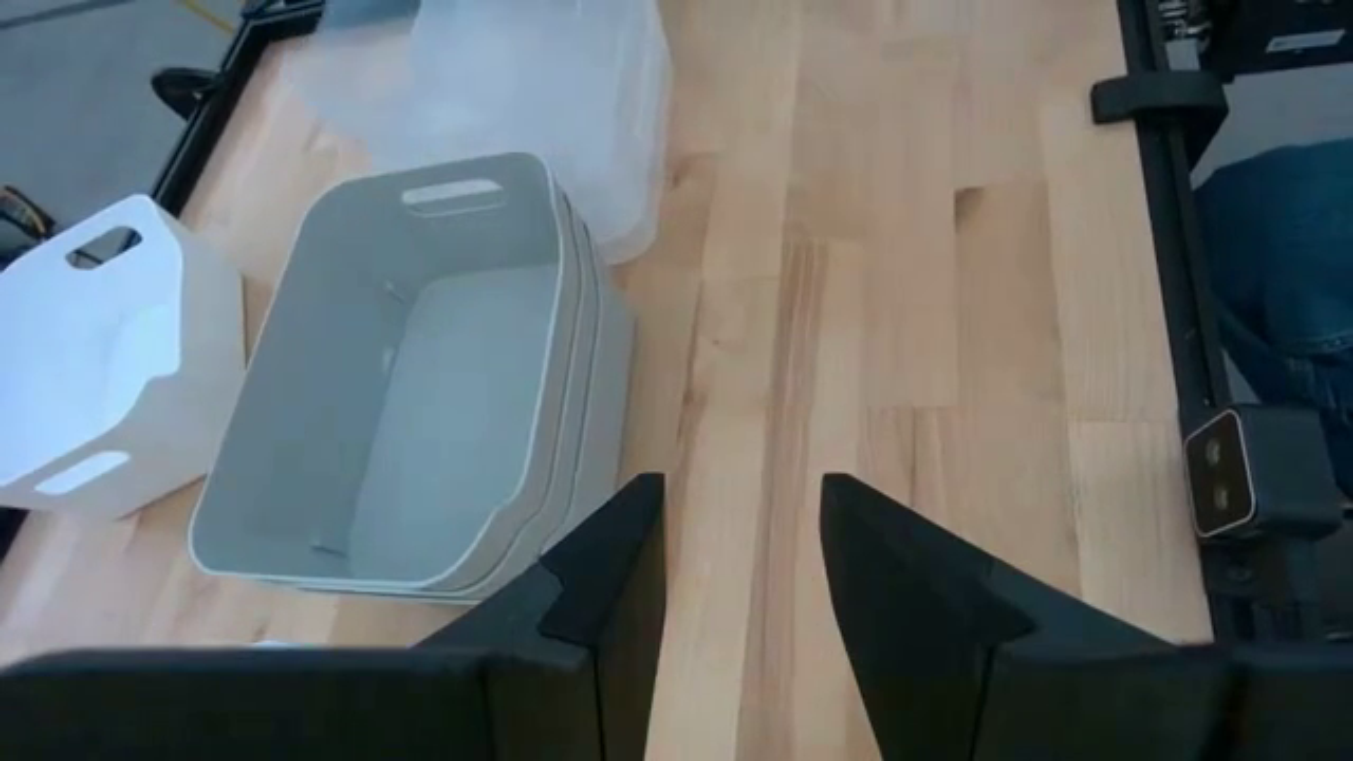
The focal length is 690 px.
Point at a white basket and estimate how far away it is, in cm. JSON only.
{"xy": [123, 328], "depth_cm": 53.9}
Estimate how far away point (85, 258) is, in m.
0.504
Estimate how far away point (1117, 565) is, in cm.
29.0
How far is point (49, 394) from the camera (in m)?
0.471
